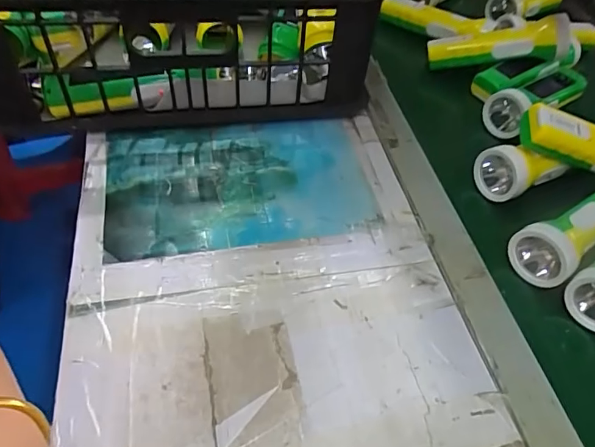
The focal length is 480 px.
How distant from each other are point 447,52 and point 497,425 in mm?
459

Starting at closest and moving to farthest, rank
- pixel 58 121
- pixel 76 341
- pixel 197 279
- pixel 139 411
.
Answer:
pixel 139 411, pixel 76 341, pixel 197 279, pixel 58 121

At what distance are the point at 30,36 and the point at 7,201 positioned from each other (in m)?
1.014

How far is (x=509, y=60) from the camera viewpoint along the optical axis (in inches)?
23.83

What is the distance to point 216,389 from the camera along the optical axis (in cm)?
32.9

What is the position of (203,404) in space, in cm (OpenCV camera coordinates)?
(-6.3, 12.1, 32.1)

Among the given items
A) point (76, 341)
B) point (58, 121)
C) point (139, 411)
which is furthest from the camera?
point (58, 121)

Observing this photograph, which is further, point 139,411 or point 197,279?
point 197,279

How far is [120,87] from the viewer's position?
18.36 inches

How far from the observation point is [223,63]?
0.458 m

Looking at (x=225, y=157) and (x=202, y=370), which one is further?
(x=225, y=157)

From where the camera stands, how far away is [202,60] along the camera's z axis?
454 millimetres

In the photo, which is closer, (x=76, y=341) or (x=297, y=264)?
(x=76, y=341)

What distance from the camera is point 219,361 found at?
0.341 meters

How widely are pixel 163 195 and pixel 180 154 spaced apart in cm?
5.2

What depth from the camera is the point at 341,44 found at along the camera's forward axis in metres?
0.484

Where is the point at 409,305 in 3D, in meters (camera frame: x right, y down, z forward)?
(0.092, 0.067, 0.385)

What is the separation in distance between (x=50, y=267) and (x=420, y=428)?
4.385ft

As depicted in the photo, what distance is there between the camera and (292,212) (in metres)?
0.436

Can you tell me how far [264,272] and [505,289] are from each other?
0.738 ft

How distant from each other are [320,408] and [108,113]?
0.348 metres

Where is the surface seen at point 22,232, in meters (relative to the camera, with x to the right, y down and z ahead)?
(-0.761, 0.025, 1.361)

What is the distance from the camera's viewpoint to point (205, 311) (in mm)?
367
